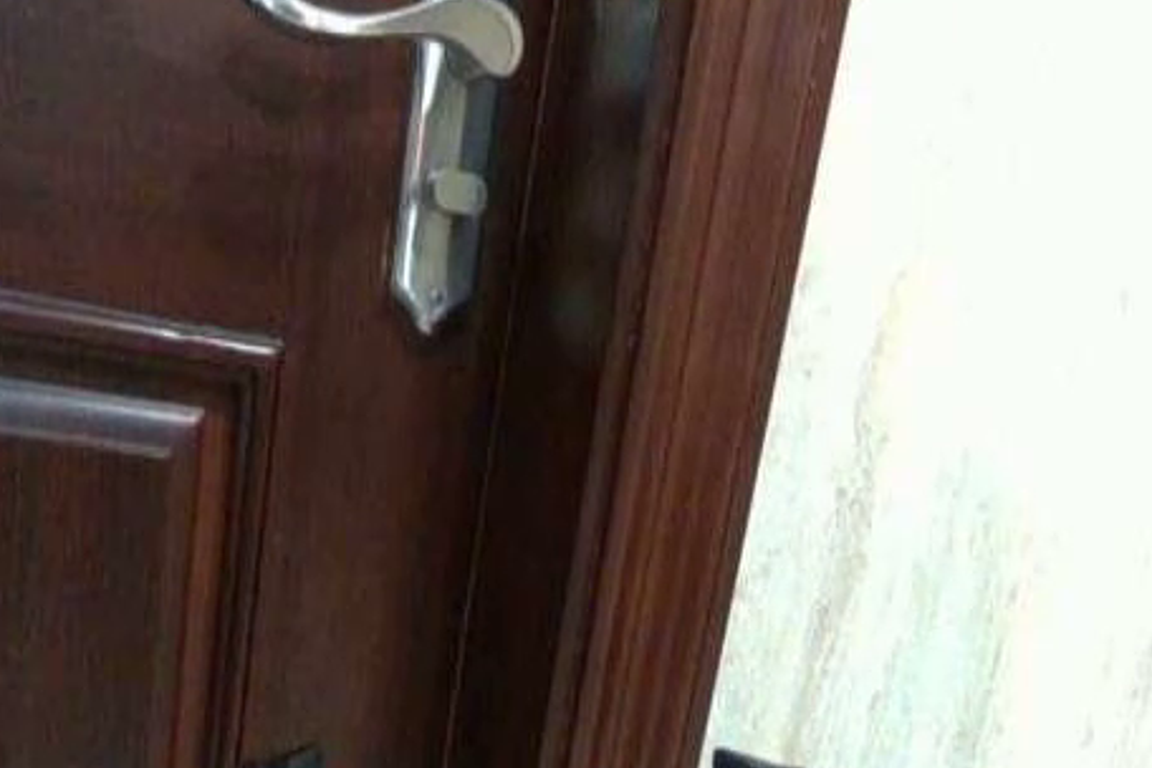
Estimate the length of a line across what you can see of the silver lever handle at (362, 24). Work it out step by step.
Physical span ≈ 11.1 cm
Edge pixels: (268, 15), (522, 41)
Apparent span = sqrt((522 - 268)^2 + (41 - 15)^2) = 255 px
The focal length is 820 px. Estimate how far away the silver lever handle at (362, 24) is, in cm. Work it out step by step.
Distance from the camera = focal length * physical span / apparent span = 820 * 11.1 / 255 = 35.7 cm
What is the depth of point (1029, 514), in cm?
48.0
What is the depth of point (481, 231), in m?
0.416
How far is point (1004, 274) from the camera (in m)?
0.433
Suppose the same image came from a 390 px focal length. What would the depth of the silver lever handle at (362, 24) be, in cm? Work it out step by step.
Distance from the camera = focal length * physical span / apparent span = 390 * 11.1 / 255 = 17.0 cm
